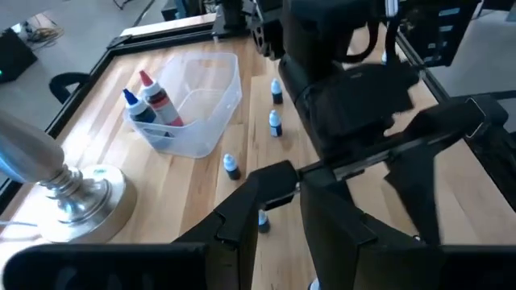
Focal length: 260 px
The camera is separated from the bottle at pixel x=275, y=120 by 42.1cm.
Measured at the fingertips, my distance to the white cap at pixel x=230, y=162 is 27.0cm.
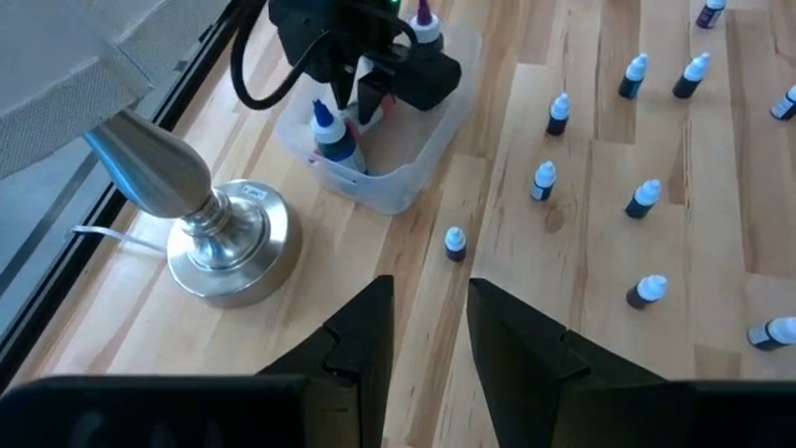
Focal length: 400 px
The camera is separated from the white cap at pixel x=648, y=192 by 34.5cm.
